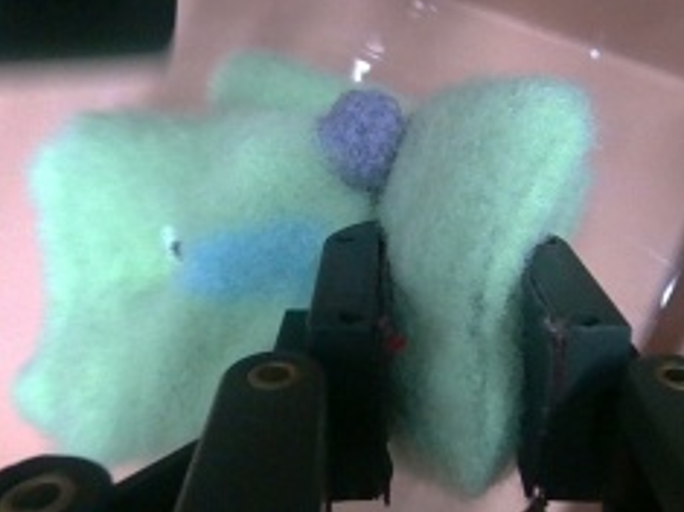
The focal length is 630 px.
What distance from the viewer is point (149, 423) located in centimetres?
9.8

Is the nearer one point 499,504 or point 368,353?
point 368,353

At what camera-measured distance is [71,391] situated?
10.0 centimetres

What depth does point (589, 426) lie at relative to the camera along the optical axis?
0.244ft

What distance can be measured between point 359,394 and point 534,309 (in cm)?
2.4

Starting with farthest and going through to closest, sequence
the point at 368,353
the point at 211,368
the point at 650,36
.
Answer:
the point at 650,36 → the point at 211,368 → the point at 368,353

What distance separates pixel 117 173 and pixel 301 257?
0.035 metres

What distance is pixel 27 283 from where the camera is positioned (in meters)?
0.183

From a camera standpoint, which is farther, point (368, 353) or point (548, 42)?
point (548, 42)

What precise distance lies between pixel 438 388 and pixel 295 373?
0.021 metres

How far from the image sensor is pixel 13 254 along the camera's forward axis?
185mm

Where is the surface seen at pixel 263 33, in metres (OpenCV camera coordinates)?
(-0.020, -0.058, 0.166)

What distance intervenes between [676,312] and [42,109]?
175 millimetres

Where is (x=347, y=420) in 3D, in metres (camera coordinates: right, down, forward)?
(0.001, 0.020, 0.076)

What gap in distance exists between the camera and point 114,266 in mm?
104

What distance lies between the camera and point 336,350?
73 mm

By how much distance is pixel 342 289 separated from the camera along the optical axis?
8.0 cm
